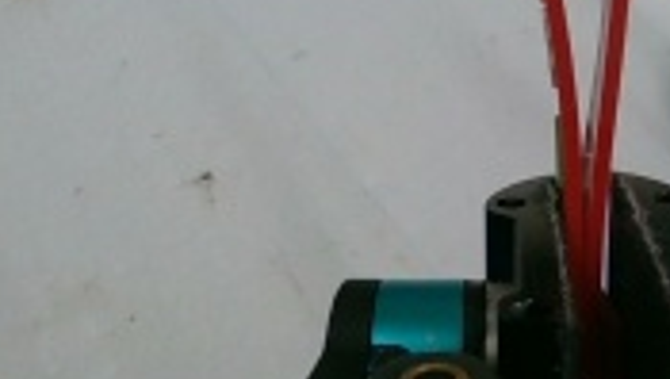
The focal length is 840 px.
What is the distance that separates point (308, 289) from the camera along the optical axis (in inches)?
10.18

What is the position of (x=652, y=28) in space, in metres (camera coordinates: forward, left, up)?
(0.279, -0.111, 0.057)

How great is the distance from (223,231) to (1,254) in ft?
0.240

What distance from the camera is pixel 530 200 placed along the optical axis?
4.40 inches

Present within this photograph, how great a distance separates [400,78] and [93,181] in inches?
4.28

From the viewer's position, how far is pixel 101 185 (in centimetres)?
29.8

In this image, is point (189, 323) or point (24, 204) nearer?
point (189, 323)

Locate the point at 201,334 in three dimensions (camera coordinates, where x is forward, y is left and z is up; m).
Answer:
(0.259, 0.038, -0.044)

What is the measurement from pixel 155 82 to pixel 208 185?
5.3 cm

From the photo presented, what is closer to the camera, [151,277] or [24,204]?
[151,277]

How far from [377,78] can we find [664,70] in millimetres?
99

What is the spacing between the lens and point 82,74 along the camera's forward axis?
32.8cm

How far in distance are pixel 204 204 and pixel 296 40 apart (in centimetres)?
7.2

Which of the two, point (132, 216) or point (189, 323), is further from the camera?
point (132, 216)

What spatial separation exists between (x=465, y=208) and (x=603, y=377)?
0.163 meters

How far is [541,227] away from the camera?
3.92 inches

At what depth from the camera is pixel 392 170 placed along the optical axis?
274 mm

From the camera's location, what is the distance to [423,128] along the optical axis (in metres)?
0.280

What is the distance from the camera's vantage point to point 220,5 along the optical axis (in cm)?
33.1

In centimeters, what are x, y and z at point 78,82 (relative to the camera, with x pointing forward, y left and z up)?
(32.6, 9.0, 3.9)

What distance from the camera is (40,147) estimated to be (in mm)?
313
